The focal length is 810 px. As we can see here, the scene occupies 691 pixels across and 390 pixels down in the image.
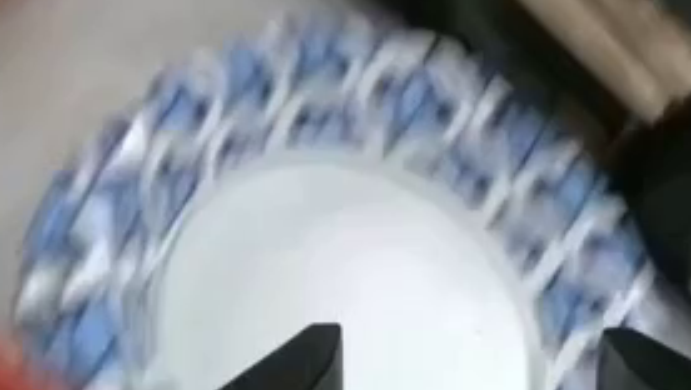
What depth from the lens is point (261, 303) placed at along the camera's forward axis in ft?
0.866

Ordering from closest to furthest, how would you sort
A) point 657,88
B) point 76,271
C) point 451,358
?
1. point 76,271
2. point 451,358
3. point 657,88

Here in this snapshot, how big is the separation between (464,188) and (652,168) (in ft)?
0.360

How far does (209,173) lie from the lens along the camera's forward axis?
10.70 inches

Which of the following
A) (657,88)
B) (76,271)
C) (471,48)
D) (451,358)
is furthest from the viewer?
(657,88)

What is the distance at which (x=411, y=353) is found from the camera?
273mm

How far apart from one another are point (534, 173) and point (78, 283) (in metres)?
0.155

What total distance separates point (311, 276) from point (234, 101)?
0.065 metres

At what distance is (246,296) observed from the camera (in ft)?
0.862

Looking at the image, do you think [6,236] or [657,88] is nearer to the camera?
[6,236]

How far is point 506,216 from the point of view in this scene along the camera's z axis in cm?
28.8

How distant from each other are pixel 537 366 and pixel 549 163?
0.232 ft

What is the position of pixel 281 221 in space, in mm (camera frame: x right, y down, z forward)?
(-21, 9, 279)

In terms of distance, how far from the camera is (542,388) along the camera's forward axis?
0.264m

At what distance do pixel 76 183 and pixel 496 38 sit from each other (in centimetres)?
22.1

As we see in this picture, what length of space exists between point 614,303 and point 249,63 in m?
0.148

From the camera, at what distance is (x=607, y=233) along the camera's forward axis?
0.914 ft

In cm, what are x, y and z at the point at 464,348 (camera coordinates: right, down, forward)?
(4.1, 5.3, 27.7)

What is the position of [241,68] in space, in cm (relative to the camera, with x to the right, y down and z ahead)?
(-3.4, -4.2, 27.4)

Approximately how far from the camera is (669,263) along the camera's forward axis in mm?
363

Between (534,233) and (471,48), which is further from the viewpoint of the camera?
(471,48)

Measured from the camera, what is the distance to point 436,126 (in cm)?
29.3

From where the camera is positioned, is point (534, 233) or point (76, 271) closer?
point (76, 271)
